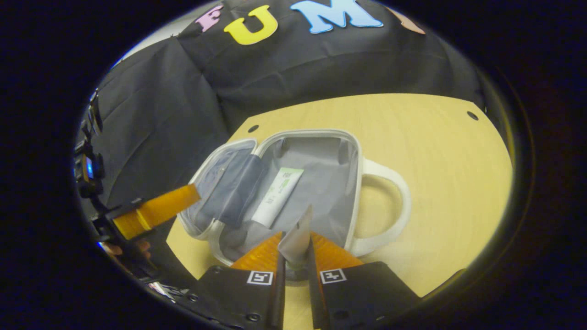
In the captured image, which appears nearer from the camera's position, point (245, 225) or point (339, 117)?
point (245, 225)

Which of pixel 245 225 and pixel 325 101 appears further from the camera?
pixel 325 101

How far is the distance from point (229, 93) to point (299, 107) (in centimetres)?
58.0

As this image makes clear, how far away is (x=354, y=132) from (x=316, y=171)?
0.165 metres

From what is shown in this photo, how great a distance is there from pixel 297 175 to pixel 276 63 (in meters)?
0.710

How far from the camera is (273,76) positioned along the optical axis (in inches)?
25.74

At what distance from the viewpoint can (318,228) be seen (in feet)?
0.716

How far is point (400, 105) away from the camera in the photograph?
35.3 cm

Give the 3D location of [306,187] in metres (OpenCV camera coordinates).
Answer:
(0.024, 0.043, 0.294)

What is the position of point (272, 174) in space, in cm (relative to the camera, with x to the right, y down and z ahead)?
(-5.1, 1.6, 33.2)

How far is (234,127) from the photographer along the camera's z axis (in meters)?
0.942

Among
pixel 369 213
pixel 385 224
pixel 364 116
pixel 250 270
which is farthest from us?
pixel 364 116

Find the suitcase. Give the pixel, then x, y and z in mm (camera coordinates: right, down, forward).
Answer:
[321, 134], at (53, -76, 283)

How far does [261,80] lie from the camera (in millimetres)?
691

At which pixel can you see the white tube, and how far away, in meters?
[277,196], 0.283 meters

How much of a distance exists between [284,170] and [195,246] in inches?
15.39

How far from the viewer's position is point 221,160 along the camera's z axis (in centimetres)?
44.9

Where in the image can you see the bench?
(435, 146)

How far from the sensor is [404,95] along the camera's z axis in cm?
37.9

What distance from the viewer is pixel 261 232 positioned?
9.70 inches
